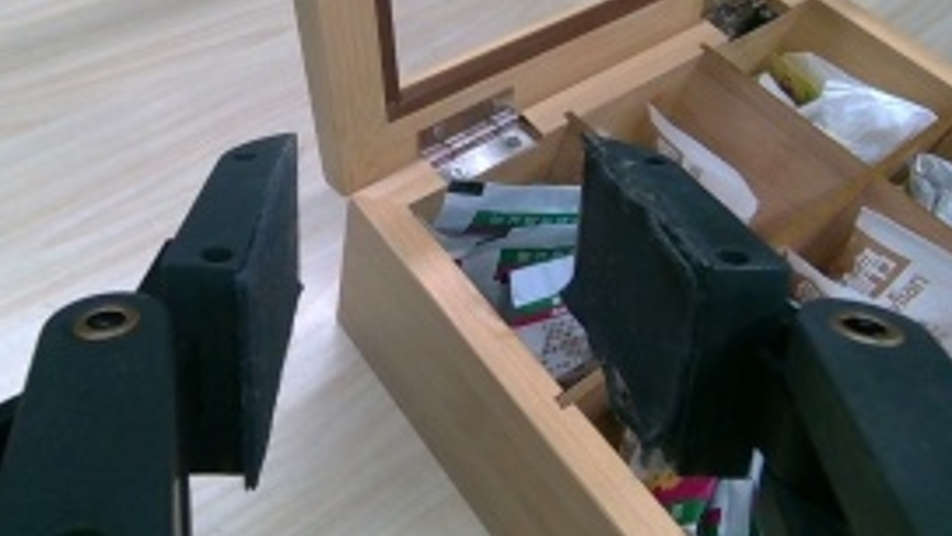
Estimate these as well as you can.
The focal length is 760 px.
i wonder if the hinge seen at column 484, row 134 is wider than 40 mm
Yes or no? No.
